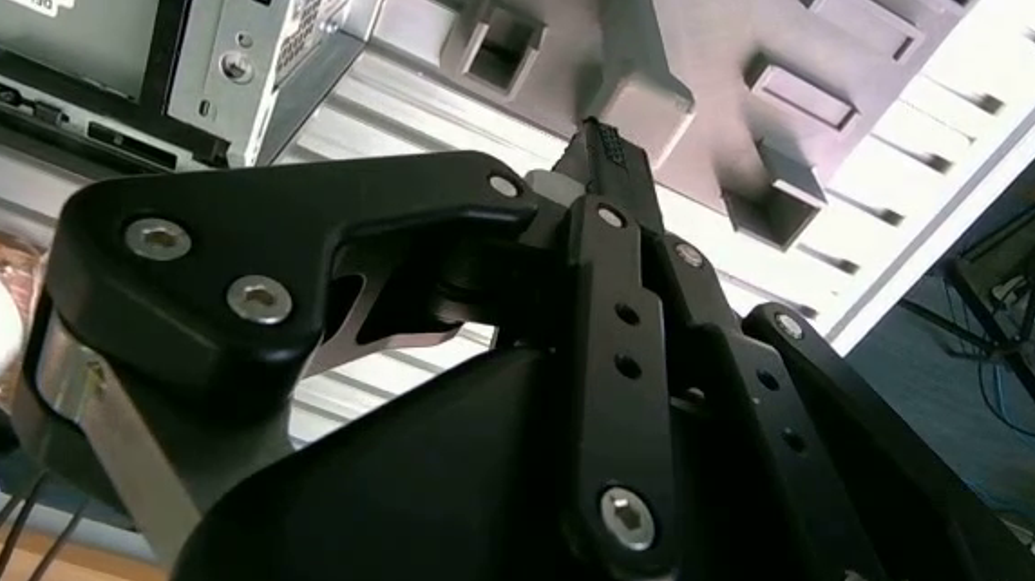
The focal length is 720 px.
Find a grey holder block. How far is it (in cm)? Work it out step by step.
Location: (775, 218)
Edge pixels: (747, 234), (802, 162)
Span in the image = √((802 − 747)² + (234 − 162)²) = 91 px
Actual span ≈ 5.0 cm
Distance from the camera = focal length × actual span ÷ span in the image = 720 × 5.0 ÷ 91 = 39.6 cm
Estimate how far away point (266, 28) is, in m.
0.19
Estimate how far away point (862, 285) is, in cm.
44.2
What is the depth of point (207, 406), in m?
0.07
